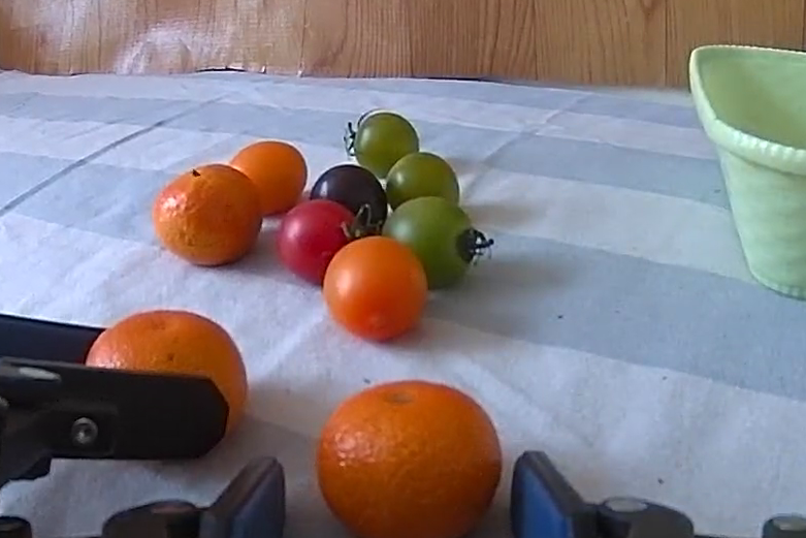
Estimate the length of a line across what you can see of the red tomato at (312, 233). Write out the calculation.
Physical size ≈ 2.6 cm
Edges: (289, 269), (334, 202)
Apparent size = sqrt((334 - 289)^2 + (269 - 202)^2) = 81 px
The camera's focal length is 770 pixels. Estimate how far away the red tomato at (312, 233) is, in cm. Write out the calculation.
Distance = focal length * physical size / apparent size = 770 * 2.6 / 81 = 24.7 cm
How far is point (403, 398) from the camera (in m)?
0.15
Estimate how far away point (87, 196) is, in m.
0.35
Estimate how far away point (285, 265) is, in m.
0.27
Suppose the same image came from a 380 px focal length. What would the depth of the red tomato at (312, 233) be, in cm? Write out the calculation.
Distance = focal length * physical size / apparent size = 380 * 2.6 / 81 = 12.2 cm
